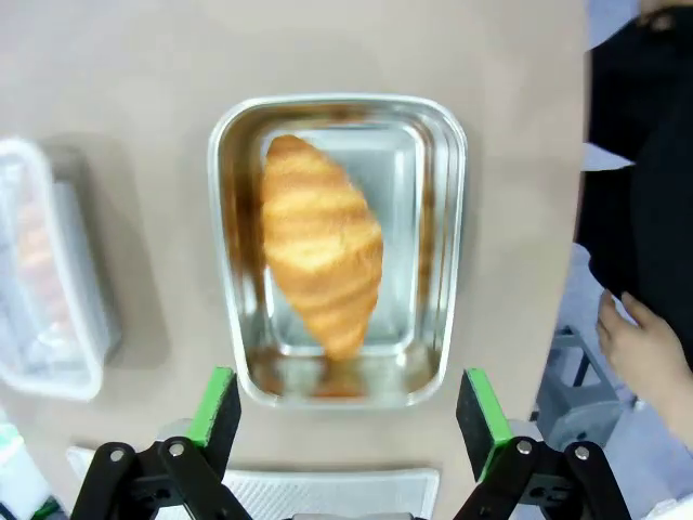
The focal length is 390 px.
**How far off is the spot at pixel (525, 470) from whoever took this picture, in meters? Digits only.**
0.079

**How far is the steel container located at (445, 223) from me, looking through this camera, in meters? Digits only.**
0.214

**At what distance from the camera does the spot at pixel (369, 265) appear, in meters? Digits only.**
0.220

